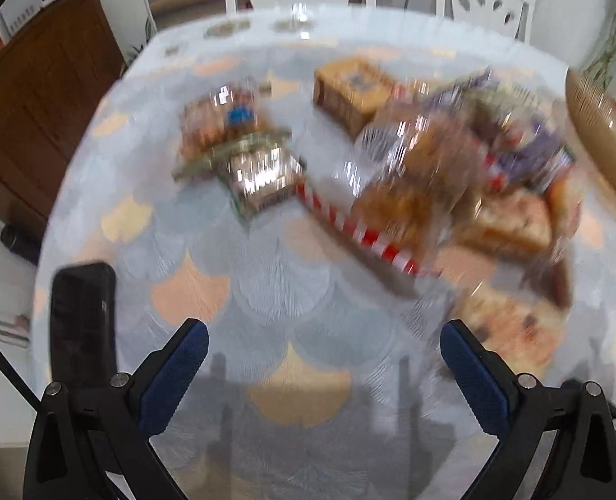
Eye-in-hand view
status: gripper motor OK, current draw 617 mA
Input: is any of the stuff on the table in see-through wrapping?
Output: yes, several items
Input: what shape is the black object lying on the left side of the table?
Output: rounded rectangle
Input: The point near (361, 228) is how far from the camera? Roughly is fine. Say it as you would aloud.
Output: Sixteen centimetres.
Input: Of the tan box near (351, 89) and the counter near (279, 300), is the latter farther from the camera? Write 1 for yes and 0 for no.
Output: 0
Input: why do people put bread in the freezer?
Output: Freezing slows mould and staling, so the bread keeps much longer.
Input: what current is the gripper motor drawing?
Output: 617 mA
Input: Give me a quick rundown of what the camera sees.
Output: A table with a scalloped blue-grey, cream and peach pattern holds a pile of packaged items, many in clear plastic, mostly toward the right. A black phone-like object lies at the left, and two gripper fingers with blue pads reach in from the bottom. White chair backs show past the far edge of the table.
